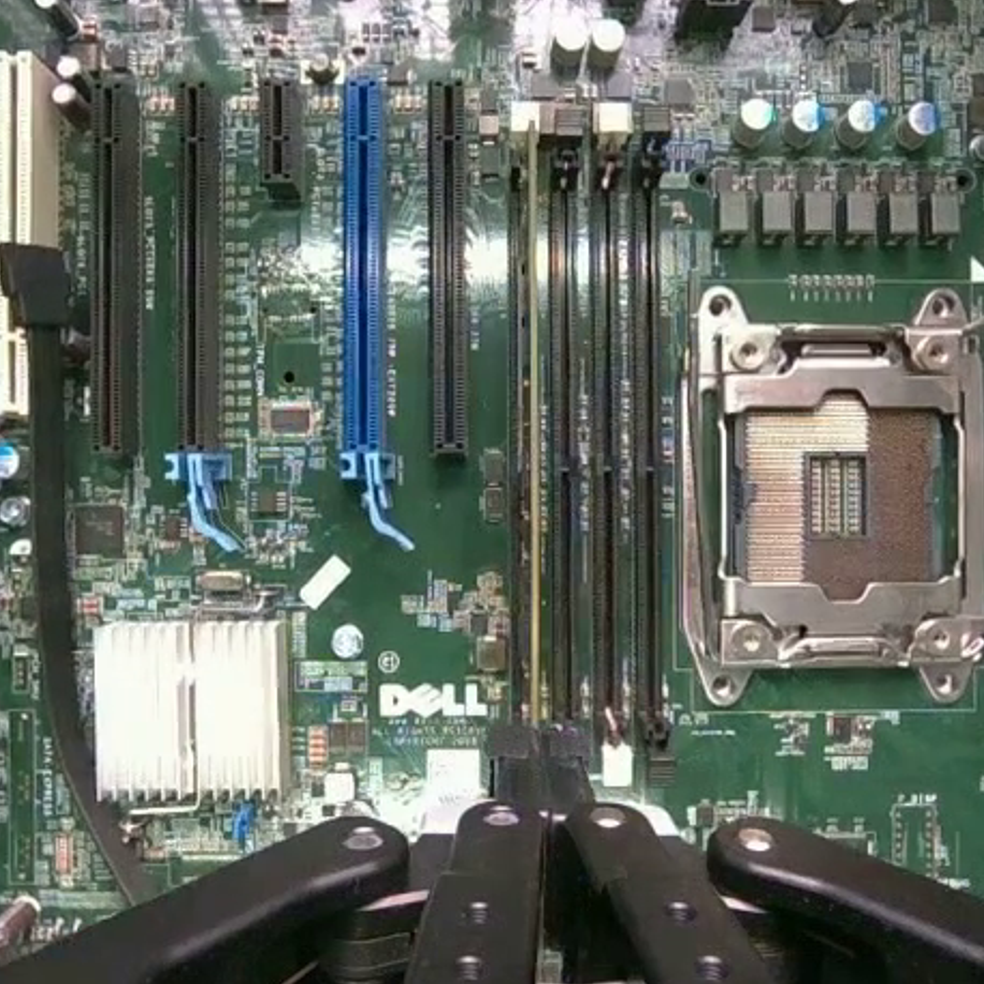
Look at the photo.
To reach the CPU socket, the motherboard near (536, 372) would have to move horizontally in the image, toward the right.
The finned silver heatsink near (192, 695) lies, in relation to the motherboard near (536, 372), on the left side of it in the image.
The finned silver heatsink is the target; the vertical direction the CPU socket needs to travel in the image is down.
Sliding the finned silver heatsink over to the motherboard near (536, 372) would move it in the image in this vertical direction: up.
